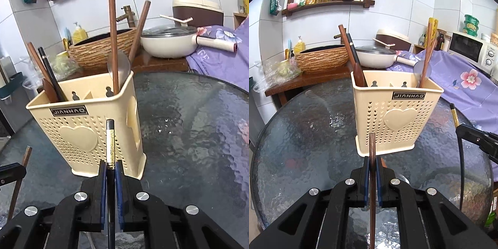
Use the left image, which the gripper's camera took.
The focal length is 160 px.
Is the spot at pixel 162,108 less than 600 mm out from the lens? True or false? true
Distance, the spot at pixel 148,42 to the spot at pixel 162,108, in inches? 15.8 in
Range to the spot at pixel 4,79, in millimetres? 639 mm
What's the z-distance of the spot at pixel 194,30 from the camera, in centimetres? 57.5 cm
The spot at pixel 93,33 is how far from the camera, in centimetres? 100.1 cm
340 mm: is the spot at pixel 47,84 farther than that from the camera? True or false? false
